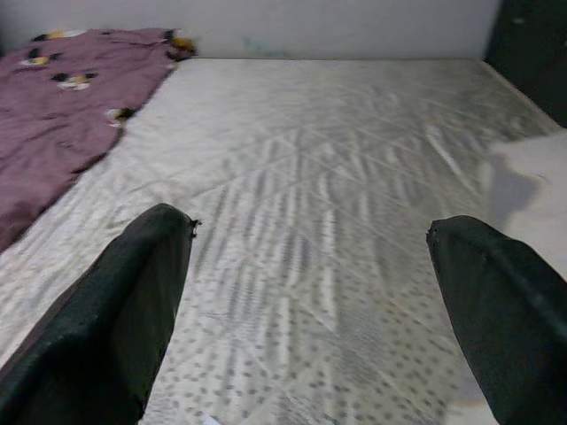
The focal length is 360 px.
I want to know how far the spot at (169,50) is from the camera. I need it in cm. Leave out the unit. 128.6
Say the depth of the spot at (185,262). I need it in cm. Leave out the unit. 9.8
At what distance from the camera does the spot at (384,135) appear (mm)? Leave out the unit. 879
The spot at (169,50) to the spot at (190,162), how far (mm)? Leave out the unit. 706
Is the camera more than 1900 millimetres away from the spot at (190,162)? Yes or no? No.
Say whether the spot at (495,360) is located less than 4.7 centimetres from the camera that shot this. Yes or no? No.
